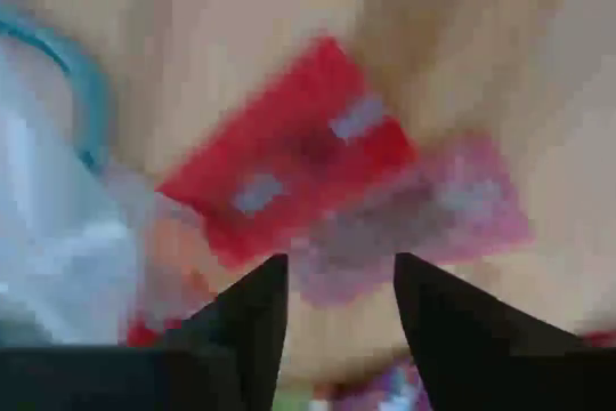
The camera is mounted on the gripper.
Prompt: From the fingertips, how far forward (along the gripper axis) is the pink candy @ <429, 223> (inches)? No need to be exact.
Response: 2 inches or so.

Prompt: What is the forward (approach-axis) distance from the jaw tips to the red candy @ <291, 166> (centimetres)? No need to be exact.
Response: 6 centimetres along the approach axis.

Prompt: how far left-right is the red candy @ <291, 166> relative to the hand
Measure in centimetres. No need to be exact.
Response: About 2 centimetres left, I think.

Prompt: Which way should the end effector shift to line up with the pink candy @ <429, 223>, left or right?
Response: It's right for the pink candy @ <429, 223>.

